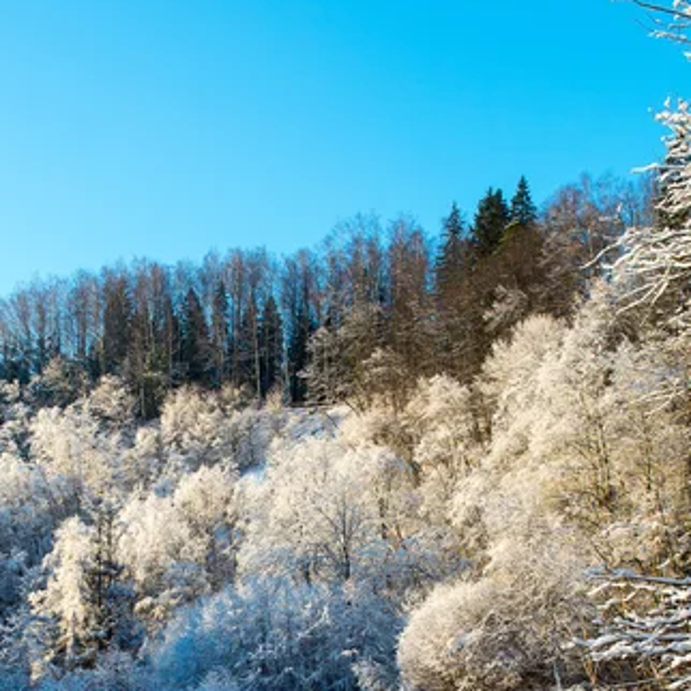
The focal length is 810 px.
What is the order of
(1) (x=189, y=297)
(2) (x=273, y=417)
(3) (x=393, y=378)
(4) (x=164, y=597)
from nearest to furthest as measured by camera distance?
(4) (x=164, y=597) < (3) (x=393, y=378) < (2) (x=273, y=417) < (1) (x=189, y=297)

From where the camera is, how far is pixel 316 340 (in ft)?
192

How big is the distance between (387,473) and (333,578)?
5.36m

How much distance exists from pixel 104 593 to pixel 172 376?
34.6 m

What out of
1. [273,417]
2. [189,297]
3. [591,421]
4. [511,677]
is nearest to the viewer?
[511,677]

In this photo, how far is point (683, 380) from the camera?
426 centimetres

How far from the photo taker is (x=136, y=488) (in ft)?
148

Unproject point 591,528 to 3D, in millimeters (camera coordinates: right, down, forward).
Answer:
(7041, 5366, 24303)

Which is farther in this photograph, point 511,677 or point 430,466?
point 430,466

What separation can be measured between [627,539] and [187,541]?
57.7ft

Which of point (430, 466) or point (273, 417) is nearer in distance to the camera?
point (430, 466)

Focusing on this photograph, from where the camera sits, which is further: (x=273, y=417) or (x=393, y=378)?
(x=273, y=417)

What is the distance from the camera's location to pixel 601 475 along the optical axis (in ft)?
81.0

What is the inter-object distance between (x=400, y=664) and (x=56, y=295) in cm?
6354

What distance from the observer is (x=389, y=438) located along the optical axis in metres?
39.8

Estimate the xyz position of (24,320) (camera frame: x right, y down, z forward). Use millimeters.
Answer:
(-30788, -2382, 75352)

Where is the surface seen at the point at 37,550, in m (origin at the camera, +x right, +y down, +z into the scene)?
(-15.48, 10.32, 38.91)

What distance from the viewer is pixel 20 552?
3667cm

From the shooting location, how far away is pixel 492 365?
34537mm

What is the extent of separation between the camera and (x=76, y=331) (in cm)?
7485

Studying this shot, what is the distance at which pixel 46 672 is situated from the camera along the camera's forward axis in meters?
27.1

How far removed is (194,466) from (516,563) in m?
30.8

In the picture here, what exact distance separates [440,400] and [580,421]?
11.2 meters
